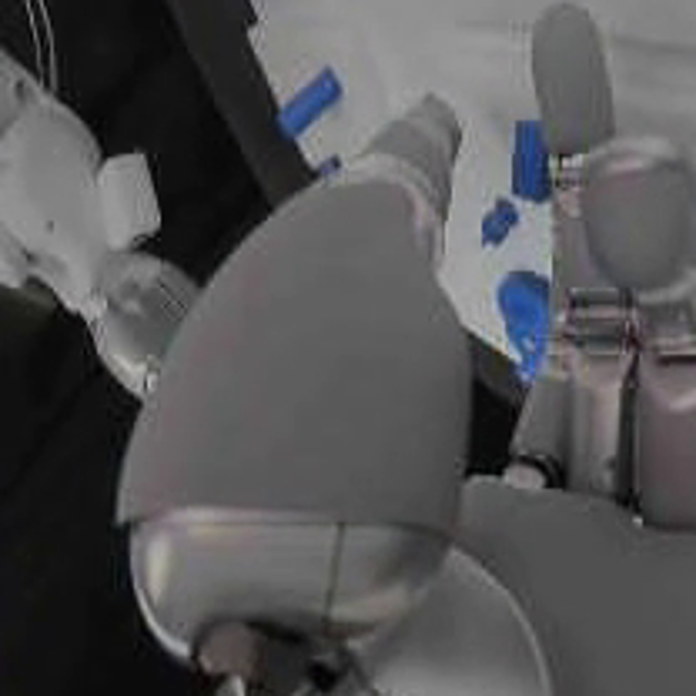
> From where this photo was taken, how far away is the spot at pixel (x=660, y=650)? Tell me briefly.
Close to 54 mm.
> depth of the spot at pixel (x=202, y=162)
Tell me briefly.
Around 829 mm.
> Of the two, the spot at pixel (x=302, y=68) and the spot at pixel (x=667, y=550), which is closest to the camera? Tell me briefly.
The spot at pixel (x=667, y=550) is closer.
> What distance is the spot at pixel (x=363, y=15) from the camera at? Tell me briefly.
Estimated at 199 mm.
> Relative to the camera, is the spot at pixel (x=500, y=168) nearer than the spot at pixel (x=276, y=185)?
yes
